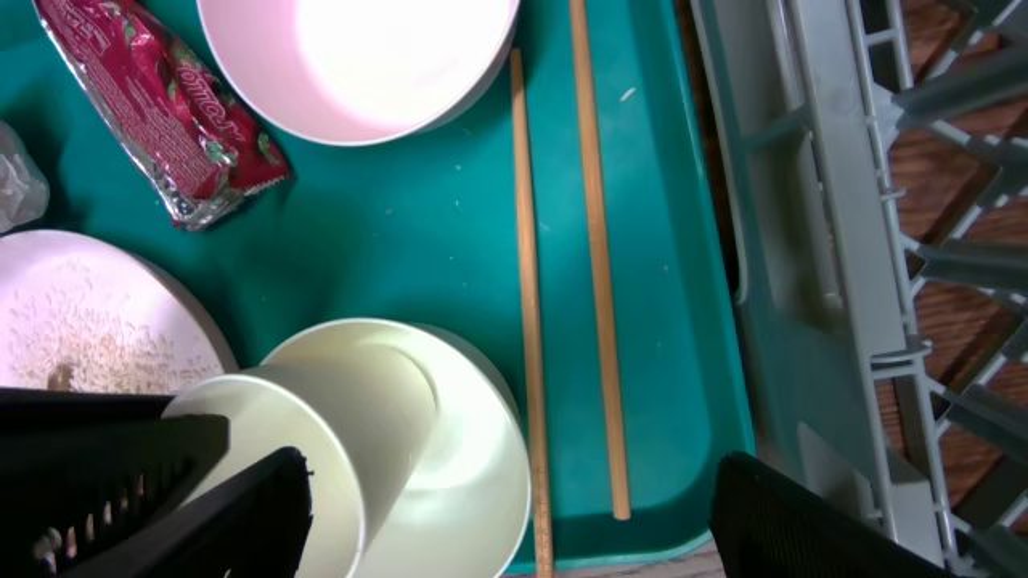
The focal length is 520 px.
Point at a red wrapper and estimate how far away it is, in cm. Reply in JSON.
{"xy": [201, 150], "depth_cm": 20.4}
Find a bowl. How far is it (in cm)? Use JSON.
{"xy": [358, 71], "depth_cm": 20.6}
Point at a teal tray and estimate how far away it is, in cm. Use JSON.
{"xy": [379, 240], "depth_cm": 23.2}
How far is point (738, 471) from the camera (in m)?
0.086
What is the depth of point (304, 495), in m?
0.094
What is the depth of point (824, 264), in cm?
13.6
